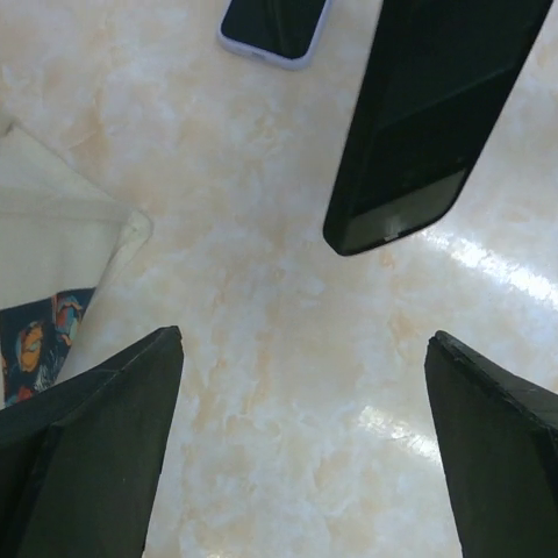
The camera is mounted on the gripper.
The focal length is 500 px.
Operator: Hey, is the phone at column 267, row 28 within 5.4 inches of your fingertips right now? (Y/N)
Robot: N
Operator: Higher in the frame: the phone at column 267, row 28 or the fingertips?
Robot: the phone at column 267, row 28
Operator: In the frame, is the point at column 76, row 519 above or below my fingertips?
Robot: below
